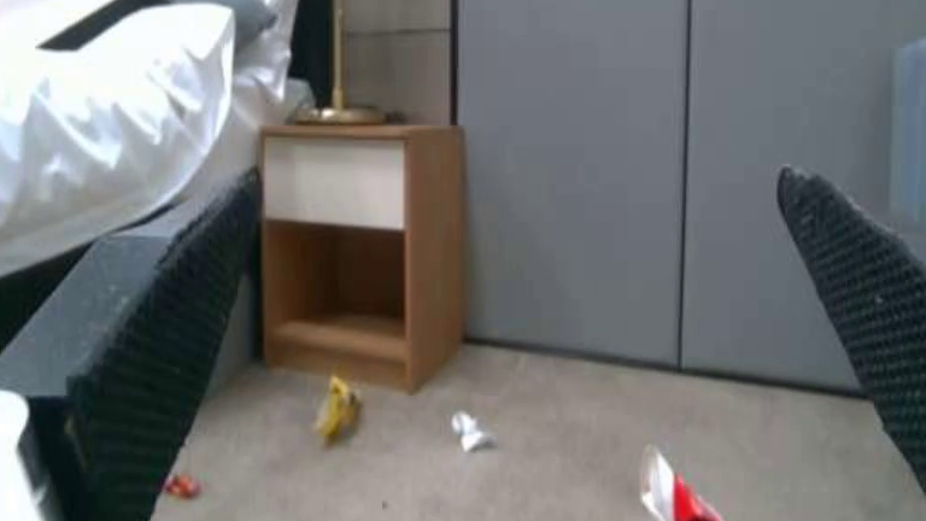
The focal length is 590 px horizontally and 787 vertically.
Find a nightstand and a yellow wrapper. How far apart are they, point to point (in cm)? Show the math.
Nightstand: at (359, 253), depth ≈ 163.2 cm
Yellow wrapper: at (338, 408), depth ≈ 114.7 cm
Offset across the image ≈ 18.4 cm
Depth offset = 163.2 − 114.7 = 48.5 cm
Straight-line distance = √(offset across the image² + depth offset²) = √(18.4² + 48.5²) = 51.9 cm
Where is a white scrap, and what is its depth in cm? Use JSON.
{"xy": [470, 429], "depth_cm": 112.9}
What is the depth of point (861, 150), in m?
1.238
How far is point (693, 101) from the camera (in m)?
1.347
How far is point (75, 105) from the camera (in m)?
0.926
